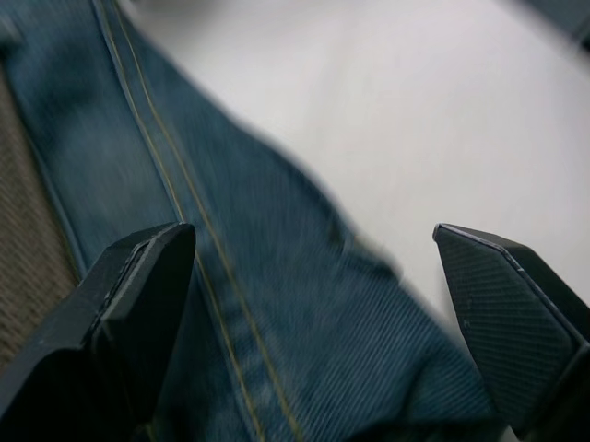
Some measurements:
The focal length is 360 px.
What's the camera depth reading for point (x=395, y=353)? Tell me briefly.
Roughly 8.2 cm from the viewpoint.
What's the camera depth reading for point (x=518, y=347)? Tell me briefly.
Roughly 6.5 cm from the viewpoint.
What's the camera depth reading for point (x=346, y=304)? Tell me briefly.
Roughly 9.1 cm from the viewpoint.
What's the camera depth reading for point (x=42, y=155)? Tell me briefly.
Roughly 11.3 cm from the viewpoint.
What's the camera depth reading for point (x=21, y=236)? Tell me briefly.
Roughly 9.1 cm from the viewpoint.
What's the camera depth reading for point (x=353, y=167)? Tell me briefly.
Roughly 12.9 cm from the viewpoint.
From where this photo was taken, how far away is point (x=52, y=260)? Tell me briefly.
8.9 cm or so.
